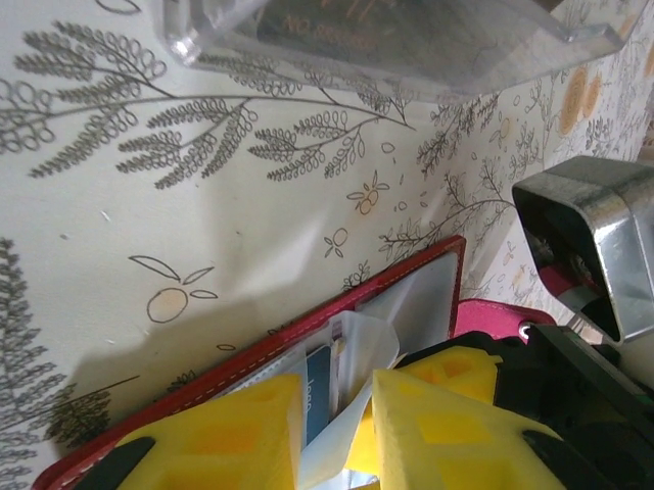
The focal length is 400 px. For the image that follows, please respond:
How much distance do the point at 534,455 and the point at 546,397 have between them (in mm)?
95

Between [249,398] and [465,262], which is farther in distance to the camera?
[465,262]

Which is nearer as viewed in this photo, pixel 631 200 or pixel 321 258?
pixel 631 200

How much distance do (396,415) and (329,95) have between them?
0.240ft

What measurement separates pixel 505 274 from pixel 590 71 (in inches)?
5.38

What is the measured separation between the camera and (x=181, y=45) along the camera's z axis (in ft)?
0.224

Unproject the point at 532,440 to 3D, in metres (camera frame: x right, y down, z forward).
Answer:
(0.031, 0.030, 0.060)

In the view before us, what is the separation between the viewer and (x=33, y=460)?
0.238ft

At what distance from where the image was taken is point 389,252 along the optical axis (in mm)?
139

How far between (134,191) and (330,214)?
53 millimetres

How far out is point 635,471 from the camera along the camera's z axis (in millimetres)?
89

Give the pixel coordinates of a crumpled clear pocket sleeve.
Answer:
(370, 342)

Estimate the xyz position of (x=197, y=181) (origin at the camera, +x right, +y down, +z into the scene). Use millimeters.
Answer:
(-26, -13, 79)

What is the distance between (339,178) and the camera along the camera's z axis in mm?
109

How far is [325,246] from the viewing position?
4.46 inches

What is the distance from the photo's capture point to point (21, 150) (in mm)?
57

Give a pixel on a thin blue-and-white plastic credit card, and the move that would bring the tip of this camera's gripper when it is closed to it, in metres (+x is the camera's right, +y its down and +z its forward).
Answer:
(319, 396), offset (-0.005, 0.013, 0.031)

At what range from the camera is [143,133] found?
2.71 inches

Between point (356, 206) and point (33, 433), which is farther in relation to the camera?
point (356, 206)
